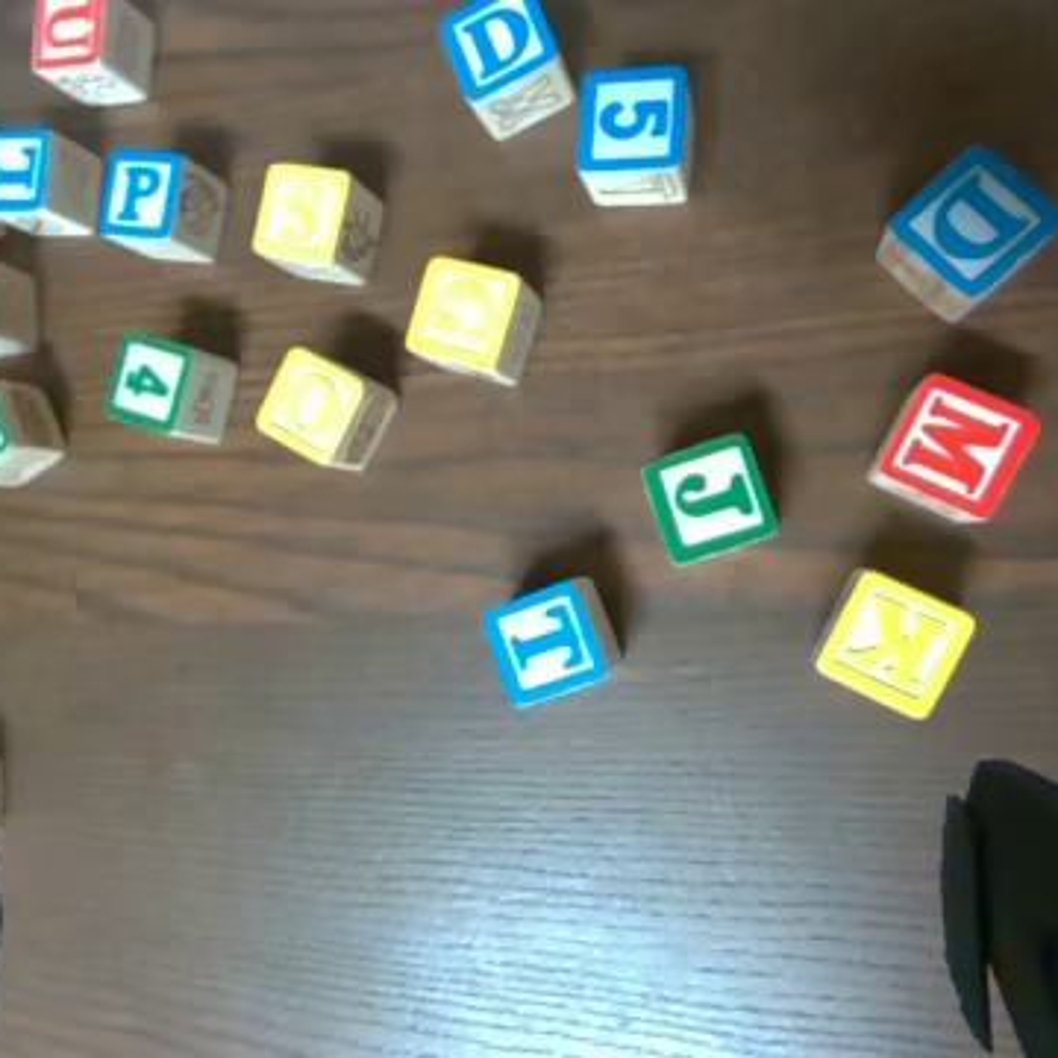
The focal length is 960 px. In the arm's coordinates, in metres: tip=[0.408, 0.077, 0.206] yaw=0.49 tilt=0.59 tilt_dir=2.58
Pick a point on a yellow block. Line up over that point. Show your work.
Yellow block: at (307, 415)
Going straight down, the gripper lands at: (664, 689)
Gap right in the image ≈ -0.107 m
Gap up in the image ≈ 0.086 m
Image right, in the arm's axes = (cos(yaw), sin(yaw)) = (cos(0.49), sin(0.49)) = (0.882, 0.471)
Image up, in the arm's axes = (-sin(yaw), cos(yaw)) = (-0.471, 0.882)
Move = gap right × image right + gap up × image up = -0.107 × (0.882, 0.471) + 0.086 × (-0.471, 0.882) = (-0.135, 0.025) m
New position = tip + move = (0.408, 0.077) + (-0.135, 0.025) = (0.273, 0.102) m
Length of the move = √((-0.135)² + 0.025²) = 0.137 m
Lined up before moving (within 0.02 m)? 0.137 ≥ 0.02, so no
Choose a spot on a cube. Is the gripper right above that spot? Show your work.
Cube: at (639, 104)
Going straight down, the gripper lands at: (664, 689)
Gap right in the image ≈ 0.000 m
Gap up in the image ≈ 0.170 m
Image right, in the arm's axes = (cos(yaw), sin(yaw)) = (cos(0.49), sin(0.49)) = (0.882, 0.471)
Image up, in the arm's axes = (-sin(yaw), cos(yaw)) = (-0.471, 0.882)
Move = gap right × image right + gap up × image up = 0.000 × (0.882, 0.471) + 0.170 × (-0.471, 0.882) = (-0.080, 0.150) m
New position = tip + move = (0.408, 0.077) + (-0.080, 0.150) = (0.328, 0.227) m
Length of the move = √((-0.080)² + 0.150²) = 0.170 m
Lined up (within 0.02 m)? 0.170 ≥ 0.02, so no
